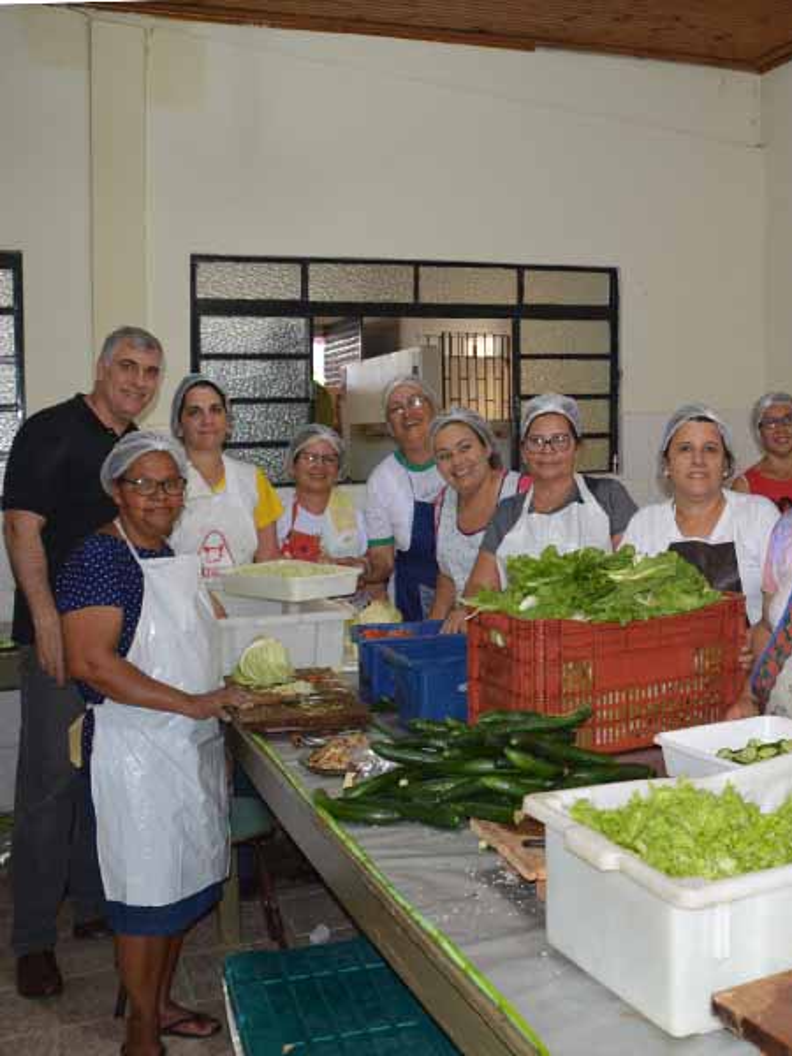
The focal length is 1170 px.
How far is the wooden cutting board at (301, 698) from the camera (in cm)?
323.2
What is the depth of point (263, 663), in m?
3.674
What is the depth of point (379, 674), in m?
3.535
